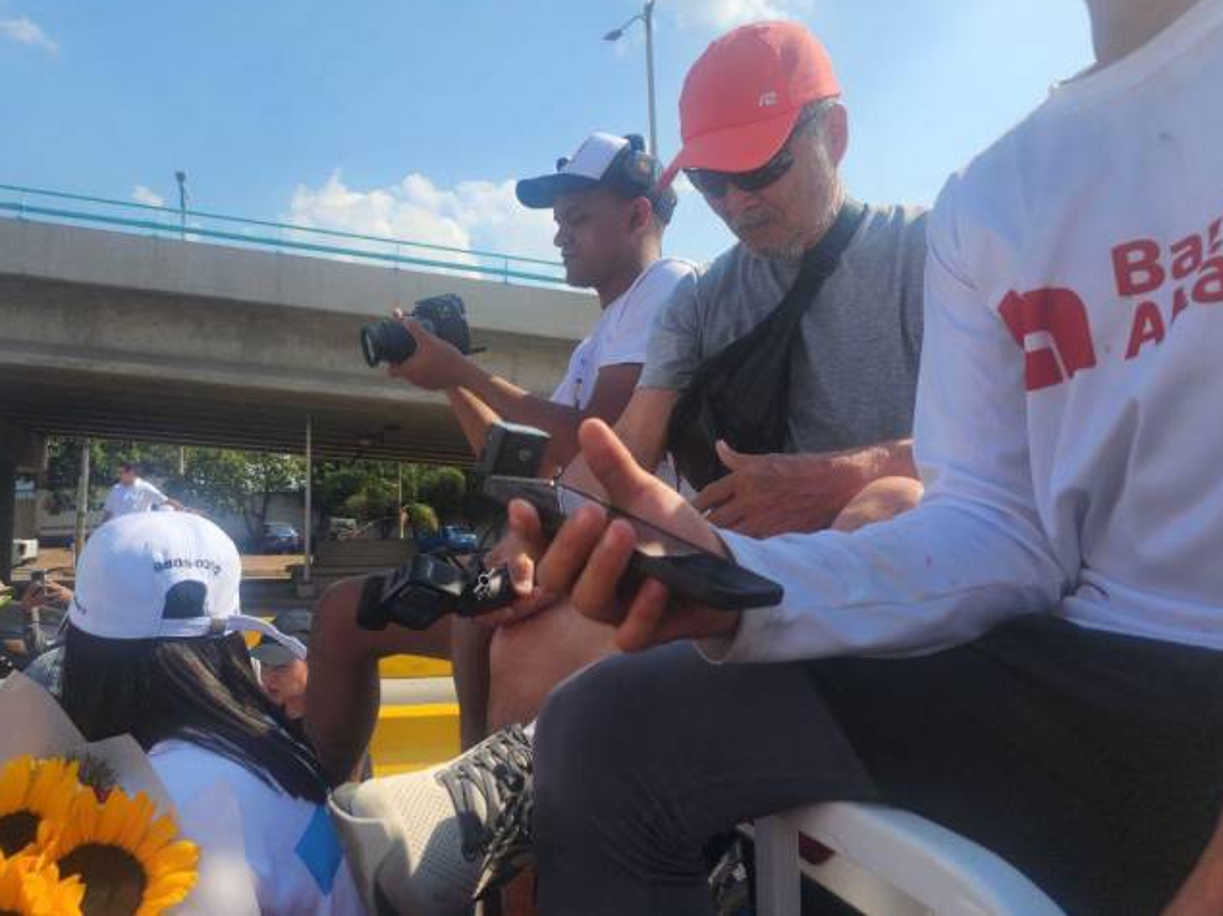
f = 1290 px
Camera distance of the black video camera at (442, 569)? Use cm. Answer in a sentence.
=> From the lens, the black video camera at (442, 569) is about 91.6 centimetres away.
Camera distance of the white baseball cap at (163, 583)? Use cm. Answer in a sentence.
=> From the lens, the white baseball cap at (163, 583) is about 119.3 centimetres away.
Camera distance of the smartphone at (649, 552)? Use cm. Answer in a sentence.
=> From the lens, the smartphone at (649, 552) is about 74.6 centimetres away.
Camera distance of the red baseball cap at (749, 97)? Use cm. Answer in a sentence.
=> From the lens, the red baseball cap at (749, 97) is about 134.0 centimetres away.
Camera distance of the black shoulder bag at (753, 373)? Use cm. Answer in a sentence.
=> From the lens, the black shoulder bag at (753, 373) is about 131.5 centimetres away.
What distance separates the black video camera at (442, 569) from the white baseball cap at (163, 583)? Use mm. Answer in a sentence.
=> The direct distance between the black video camera at (442, 569) and the white baseball cap at (163, 583) works out to 400 millimetres.
